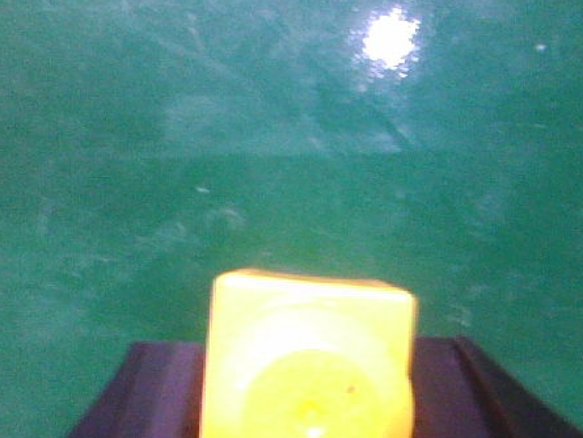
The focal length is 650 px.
(1) Tell me the distance from the viewpoint to the brick seen at x=309, y=407. Use centimetres. Answer in a sentence.
Solution: Judging by eye, the brick seen at x=309, y=407 is 8.6 cm from the camera.
(2) Tell me the distance from the viewpoint to the point at x=97, y=70. Use centimetres. Answer in a sentence.
Solution: Judging by eye, the point at x=97, y=70 is 14.4 cm from the camera.
(3) Tell me the distance from the viewpoint to the point at x=109, y=117. Use centimetres. Answer in a sentence.
Solution: Judging by eye, the point at x=109, y=117 is 14.4 cm from the camera.
